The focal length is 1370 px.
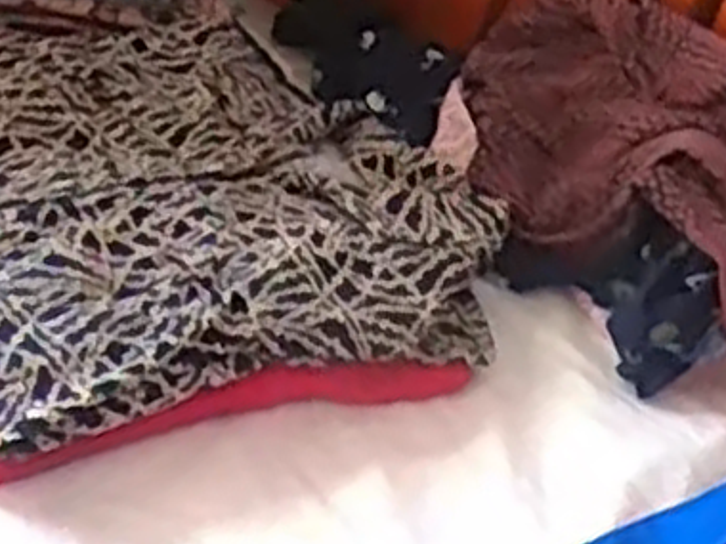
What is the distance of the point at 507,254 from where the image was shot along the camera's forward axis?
2.629 ft

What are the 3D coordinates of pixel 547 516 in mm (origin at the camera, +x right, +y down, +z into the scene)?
(90, 120, 670)

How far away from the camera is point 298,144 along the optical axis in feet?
2.806

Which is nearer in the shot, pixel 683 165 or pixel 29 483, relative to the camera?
pixel 29 483

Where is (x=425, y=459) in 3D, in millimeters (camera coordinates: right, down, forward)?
(31, 95, 692)

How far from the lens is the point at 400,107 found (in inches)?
36.97

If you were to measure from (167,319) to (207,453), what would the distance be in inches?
2.70

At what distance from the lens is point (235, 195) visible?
76.4cm

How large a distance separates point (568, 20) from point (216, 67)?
230 mm

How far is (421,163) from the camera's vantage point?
86.0 centimetres

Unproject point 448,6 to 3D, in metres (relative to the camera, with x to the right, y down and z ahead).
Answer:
(0.064, -0.200, 1.028)

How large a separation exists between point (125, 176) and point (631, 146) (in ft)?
0.966

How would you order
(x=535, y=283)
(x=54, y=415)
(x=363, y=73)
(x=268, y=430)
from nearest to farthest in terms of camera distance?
(x=54, y=415)
(x=268, y=430)
(x=535, y=283)
(x=363, y=73)

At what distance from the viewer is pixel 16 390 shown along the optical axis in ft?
2.040

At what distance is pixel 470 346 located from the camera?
745 millimetres

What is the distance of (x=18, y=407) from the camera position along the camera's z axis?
24.22 inches

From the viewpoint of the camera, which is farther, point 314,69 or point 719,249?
point 314,69

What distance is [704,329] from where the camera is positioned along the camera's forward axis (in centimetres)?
73.0

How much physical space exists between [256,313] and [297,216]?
0.095 metres

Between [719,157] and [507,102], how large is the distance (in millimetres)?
169

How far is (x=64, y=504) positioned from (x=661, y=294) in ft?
1.080

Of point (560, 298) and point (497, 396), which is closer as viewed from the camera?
point (497, 396)

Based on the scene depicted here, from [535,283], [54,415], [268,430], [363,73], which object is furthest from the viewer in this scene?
[363,73]
